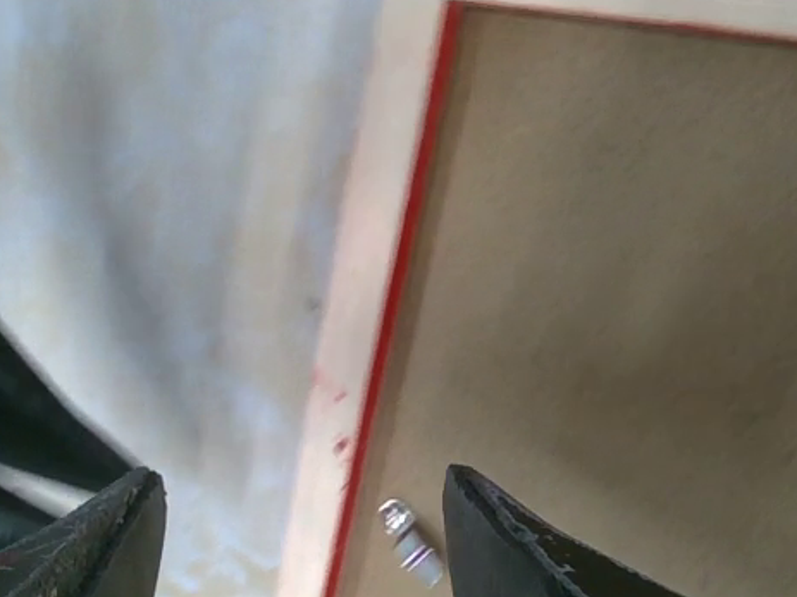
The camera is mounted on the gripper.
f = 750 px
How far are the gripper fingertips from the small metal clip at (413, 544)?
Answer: roughly 5.9 centimetres
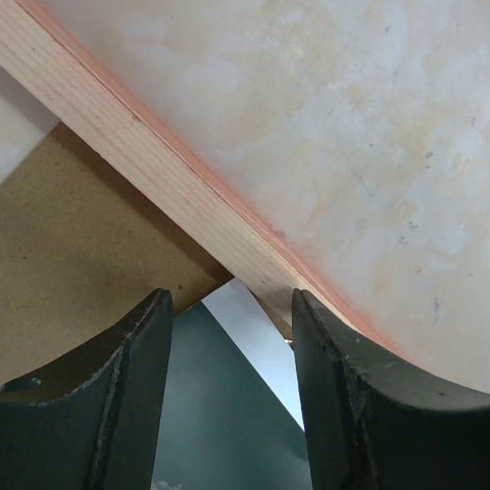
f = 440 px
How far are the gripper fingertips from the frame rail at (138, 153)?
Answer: roughly 5.7 centimetres
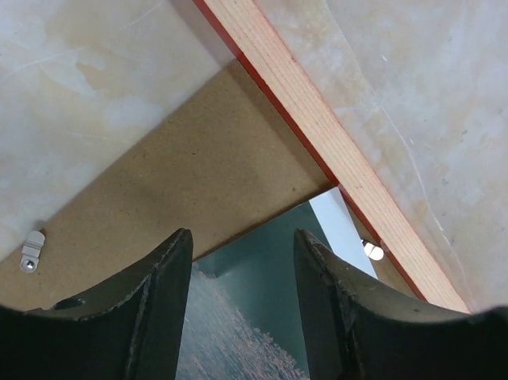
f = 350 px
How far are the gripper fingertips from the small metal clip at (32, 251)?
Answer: roughly 10.2 centimetres
